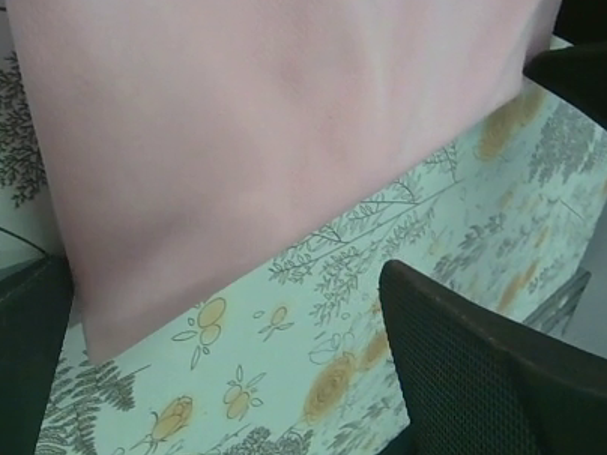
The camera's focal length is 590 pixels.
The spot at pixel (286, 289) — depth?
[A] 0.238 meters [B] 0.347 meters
[A]

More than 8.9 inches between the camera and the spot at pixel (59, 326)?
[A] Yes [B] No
[B]

